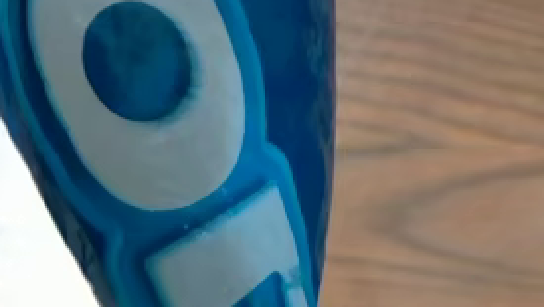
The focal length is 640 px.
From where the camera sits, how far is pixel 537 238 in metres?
0.298

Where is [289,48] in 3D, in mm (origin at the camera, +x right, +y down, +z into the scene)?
(2, -12, 72)

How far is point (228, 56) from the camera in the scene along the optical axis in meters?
0.067

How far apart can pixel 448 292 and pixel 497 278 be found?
0.024 metres

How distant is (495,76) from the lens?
216 millimetres

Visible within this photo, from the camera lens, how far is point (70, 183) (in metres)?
0.063

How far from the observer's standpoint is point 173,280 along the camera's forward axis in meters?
0.064

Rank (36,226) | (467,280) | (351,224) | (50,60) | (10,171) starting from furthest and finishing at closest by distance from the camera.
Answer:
1. (467,280)
2. (351,224)
3. (36,226)
4. (10,171)
5. (50,60)

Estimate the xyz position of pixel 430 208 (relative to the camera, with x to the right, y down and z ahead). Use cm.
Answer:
(6.3, 2.2, 26.7)

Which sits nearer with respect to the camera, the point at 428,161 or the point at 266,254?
the point at 266,254

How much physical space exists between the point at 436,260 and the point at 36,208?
175 millimetres

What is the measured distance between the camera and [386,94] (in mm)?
214

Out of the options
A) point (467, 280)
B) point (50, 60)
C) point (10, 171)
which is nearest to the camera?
point (50, 60)

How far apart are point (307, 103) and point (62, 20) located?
0.093 ft

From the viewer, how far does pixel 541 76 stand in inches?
8.65

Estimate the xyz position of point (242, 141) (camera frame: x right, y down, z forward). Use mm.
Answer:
(-3, -1, 67)

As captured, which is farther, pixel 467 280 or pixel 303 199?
pixel 467 280

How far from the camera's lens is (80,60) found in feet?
0.202

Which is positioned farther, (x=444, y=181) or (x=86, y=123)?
(x=444, y=181)

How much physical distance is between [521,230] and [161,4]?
26.2 centimetres

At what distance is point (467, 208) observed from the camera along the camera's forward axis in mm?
271
